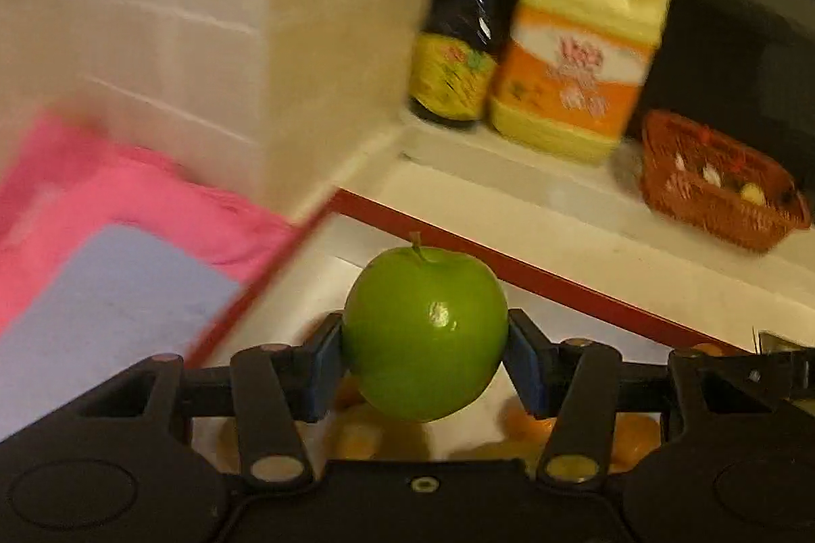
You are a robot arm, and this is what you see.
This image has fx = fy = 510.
Q1. In this picture, how far from the camera is the green apple?
(A) 3 in
(B) 5 in
(C) 2 in
A1. B

Q2. Quick check: how far is the green apple at [423, 313] from the bottle at [464, 32]?
(A) 44 in
(B) 27 in
(C) 10 in
(D) 16 in
A2. D

